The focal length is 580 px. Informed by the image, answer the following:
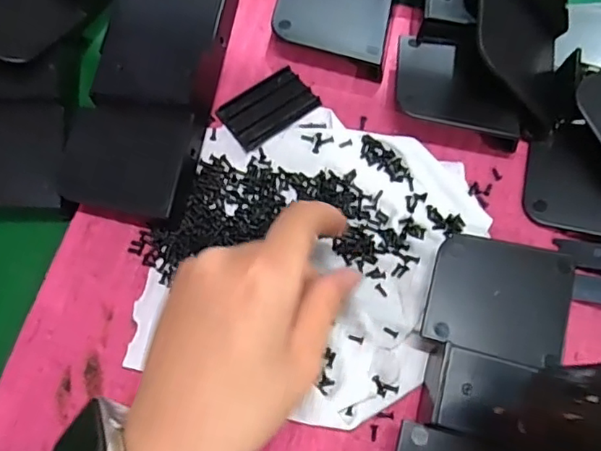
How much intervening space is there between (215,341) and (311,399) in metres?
0.091

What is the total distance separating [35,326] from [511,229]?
0.267 m

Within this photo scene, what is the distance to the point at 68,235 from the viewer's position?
0.325m

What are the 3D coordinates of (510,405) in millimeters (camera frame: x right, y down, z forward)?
(98, 84, 267)

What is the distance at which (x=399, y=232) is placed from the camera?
32.1 cm

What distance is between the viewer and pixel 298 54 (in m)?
0.368

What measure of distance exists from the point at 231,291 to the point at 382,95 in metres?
0.189

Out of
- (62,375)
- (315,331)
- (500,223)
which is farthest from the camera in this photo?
(500,223)

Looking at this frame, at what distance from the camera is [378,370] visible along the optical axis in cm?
29.3

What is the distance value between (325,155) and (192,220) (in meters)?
0.086

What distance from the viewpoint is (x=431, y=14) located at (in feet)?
1.125

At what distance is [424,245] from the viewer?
0.319 metres

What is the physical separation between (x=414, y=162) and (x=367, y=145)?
0.029 meters

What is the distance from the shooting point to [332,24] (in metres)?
0.357

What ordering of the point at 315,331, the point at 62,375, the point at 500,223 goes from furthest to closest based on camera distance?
the point at 500,223
the point at 62,375
the point at 315,331

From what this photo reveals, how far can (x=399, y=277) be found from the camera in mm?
313

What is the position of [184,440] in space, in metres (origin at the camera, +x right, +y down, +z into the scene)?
(-0.044, 0.082, 0.215)

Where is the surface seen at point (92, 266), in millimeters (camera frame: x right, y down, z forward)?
(-115, 23, 317)

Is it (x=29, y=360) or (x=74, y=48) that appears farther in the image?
(x=74, y=48)

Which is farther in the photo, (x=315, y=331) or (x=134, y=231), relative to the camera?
(x=134, y=231)

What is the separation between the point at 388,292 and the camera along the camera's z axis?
1.014ft

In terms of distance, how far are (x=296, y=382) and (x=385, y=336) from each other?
8.2 cm
